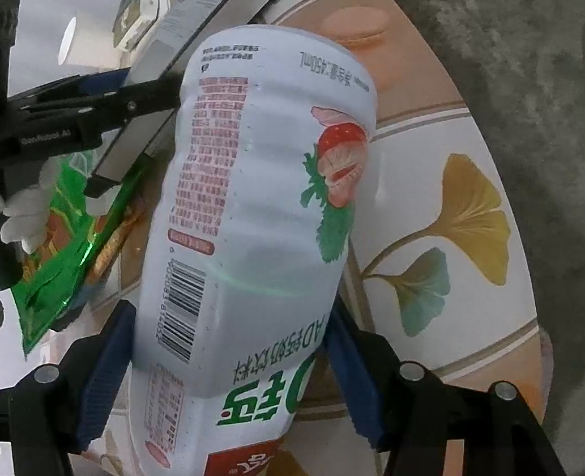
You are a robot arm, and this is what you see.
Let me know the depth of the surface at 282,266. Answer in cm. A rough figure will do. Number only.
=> 9
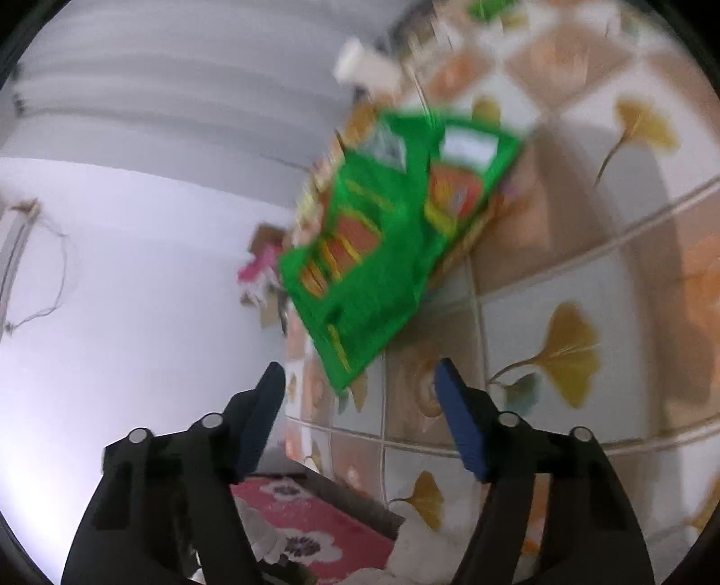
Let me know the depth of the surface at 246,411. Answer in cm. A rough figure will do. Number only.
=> 8
